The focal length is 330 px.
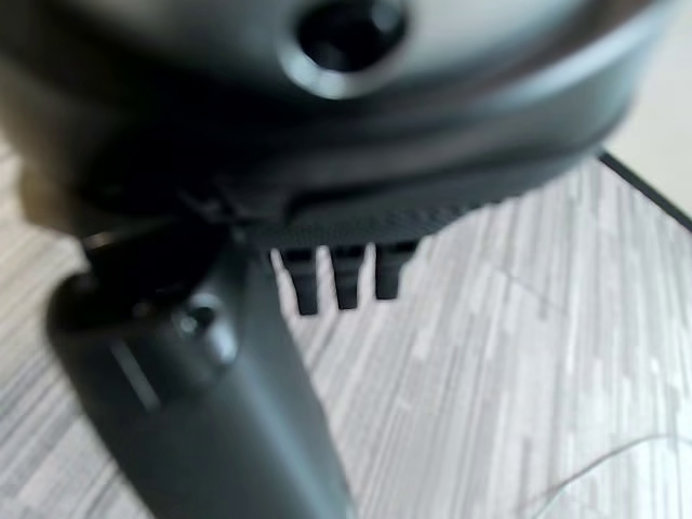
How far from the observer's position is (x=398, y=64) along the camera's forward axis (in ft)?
0.151

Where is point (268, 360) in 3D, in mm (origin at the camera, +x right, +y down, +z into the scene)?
(-16, 19, 68)

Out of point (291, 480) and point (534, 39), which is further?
point (291, 480)

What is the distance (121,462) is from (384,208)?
0.214ft

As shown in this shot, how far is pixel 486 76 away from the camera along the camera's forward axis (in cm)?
4.6

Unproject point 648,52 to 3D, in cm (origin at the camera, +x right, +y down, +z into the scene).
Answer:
(4.8, -3.5, 5.1)

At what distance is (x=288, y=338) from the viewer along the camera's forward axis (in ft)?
0.265

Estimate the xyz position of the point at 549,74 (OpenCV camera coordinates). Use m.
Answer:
(0.029, -0.028, 0.046)

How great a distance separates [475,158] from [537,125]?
0.010m

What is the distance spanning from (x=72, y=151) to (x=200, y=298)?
0.101 feet

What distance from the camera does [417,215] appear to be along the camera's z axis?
0.066 meters

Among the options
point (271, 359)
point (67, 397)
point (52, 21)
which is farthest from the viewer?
point (67, 397)

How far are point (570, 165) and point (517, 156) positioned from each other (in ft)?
0.046

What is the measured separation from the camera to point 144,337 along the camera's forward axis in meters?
0.049

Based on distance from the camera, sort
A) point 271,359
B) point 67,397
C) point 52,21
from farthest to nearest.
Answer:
point 67,397
point 271,359
point 52,21

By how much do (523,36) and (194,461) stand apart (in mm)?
86

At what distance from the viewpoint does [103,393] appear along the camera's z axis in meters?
0.050

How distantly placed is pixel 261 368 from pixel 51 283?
52.2 centimetres

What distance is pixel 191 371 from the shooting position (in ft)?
0.176

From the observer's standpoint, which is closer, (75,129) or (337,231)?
(75,129)

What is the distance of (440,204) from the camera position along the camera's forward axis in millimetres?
62

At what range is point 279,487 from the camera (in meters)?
0.071
